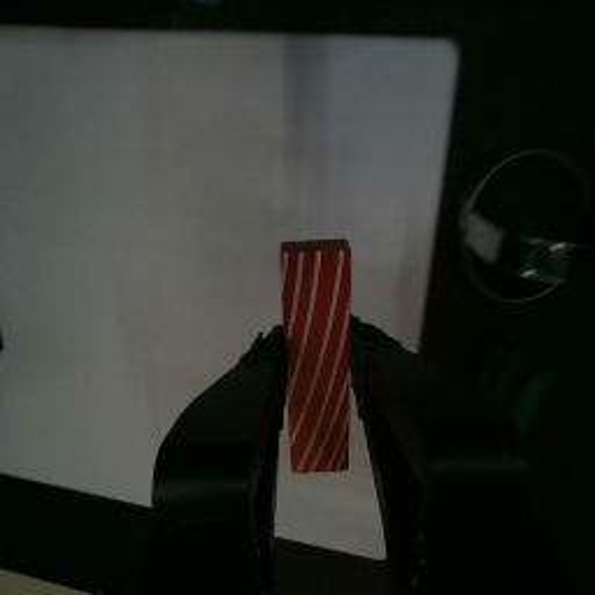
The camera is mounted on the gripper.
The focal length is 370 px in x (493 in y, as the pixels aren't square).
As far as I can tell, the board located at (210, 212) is 24.0 cm from the camera.
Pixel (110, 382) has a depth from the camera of 29.6 cm.
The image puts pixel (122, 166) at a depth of 24.2 cm.
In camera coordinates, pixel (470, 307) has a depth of 22.9 cm.
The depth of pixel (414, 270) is 22.8 cm.
